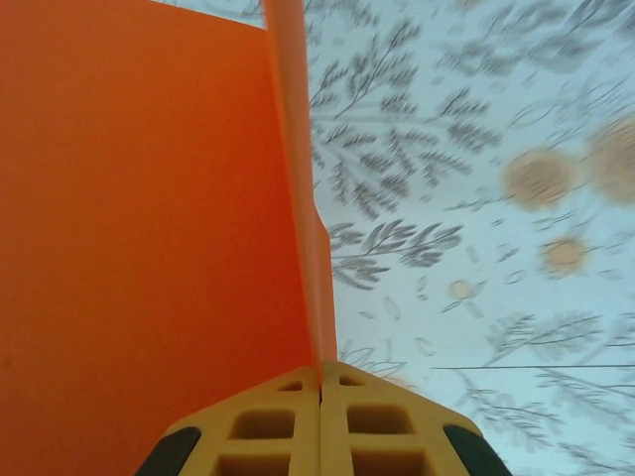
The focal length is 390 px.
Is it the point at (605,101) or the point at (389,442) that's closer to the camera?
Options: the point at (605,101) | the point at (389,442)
the point at (389,442)
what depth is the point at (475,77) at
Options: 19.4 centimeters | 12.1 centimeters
19.4 centimeters
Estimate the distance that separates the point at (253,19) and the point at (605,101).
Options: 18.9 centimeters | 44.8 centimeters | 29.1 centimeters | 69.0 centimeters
18.9 centimeters
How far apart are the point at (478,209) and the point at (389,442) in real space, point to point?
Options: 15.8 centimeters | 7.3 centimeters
15.8 centimeters
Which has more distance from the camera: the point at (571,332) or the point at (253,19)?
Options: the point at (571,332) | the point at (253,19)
the point at (253,19)
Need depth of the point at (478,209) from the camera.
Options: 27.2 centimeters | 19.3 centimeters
19.3 centimeters
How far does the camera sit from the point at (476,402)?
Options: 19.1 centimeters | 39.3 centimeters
19.1 centimeters
